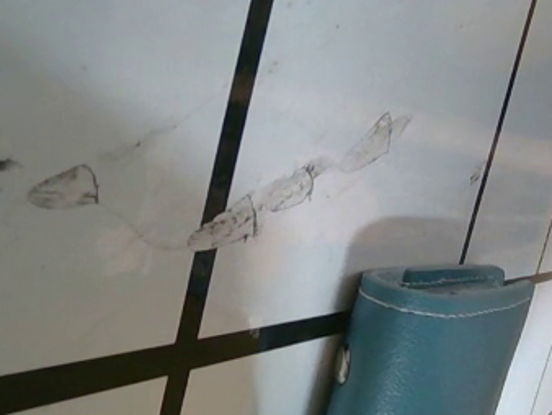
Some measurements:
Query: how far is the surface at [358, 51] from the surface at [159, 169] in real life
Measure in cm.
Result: Around 3.9 cm.
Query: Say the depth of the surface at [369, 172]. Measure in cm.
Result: Around 10.3 cm.
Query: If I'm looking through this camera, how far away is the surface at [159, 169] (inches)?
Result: Around 2.5 in.
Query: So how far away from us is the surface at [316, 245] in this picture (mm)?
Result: Around 94 mm.
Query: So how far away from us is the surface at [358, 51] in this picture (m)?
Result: Around 0.090 m.
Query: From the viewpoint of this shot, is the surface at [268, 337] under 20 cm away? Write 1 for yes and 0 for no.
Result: 1
